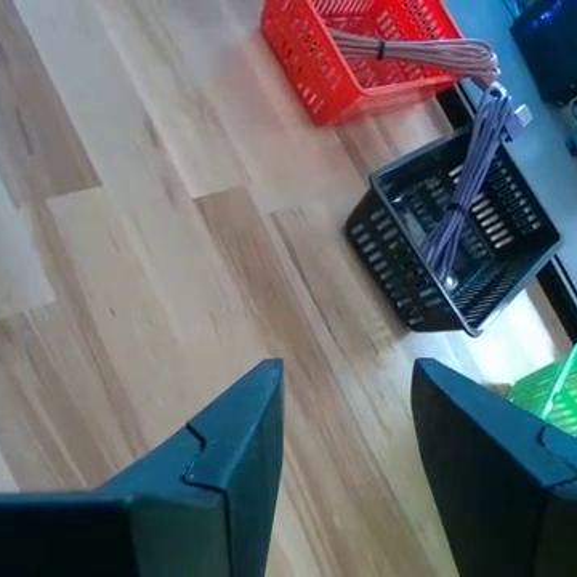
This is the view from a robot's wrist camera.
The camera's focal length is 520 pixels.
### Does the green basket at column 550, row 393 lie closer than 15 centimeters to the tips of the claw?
No.

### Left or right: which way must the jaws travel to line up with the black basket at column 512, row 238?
right

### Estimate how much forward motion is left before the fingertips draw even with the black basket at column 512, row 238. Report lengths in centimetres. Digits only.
30.5

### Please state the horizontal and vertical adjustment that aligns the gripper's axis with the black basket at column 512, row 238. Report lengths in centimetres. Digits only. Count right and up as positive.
15.2, -5.1

